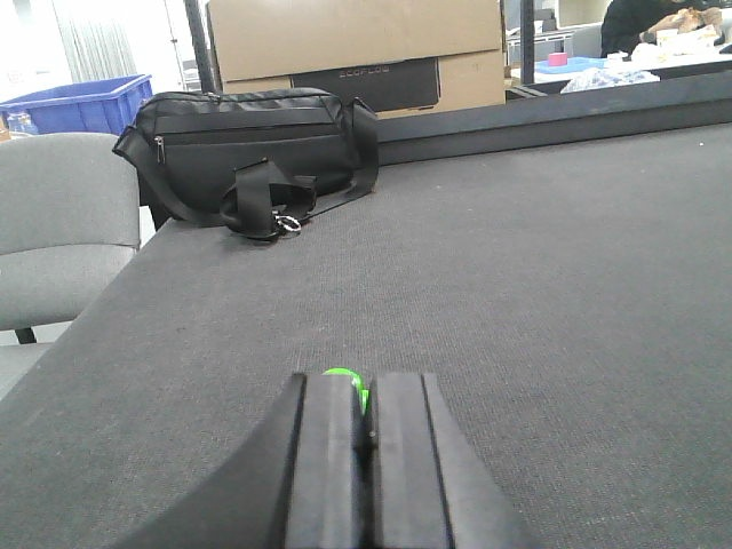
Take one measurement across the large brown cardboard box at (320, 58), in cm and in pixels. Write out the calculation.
Actual size ~ 45.0 cm
Edge pixels: (217, 58), (502, 58)
Size in the image = 502 - 217 = 285 px
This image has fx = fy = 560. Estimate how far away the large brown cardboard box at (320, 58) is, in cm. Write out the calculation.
Depth = focal length * actual size / size in the image = 560 * 45.0 / 285 = 88.4 cm
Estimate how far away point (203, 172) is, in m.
0.769
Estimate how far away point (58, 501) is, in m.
0.314
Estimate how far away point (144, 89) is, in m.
1.611
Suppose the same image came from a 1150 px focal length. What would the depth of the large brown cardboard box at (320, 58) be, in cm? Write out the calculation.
Depth = focal length * actual size / size in the image = 1150 * 45.0 / 285 = 181.6 cm
